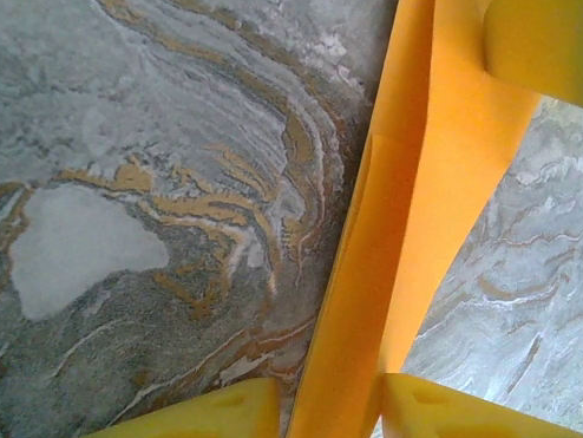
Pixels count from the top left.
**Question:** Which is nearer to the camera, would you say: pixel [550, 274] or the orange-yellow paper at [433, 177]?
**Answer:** The orange-yellow paper at [433, 177].

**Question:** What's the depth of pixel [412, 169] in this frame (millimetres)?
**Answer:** ~102 mm.

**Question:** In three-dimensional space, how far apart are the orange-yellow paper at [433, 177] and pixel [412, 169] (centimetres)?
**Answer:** ~0.8 cm.

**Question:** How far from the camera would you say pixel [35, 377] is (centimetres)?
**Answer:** ~6.9 cm.

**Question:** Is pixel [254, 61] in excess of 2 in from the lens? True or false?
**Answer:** True.

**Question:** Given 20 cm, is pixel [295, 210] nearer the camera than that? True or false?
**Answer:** True.

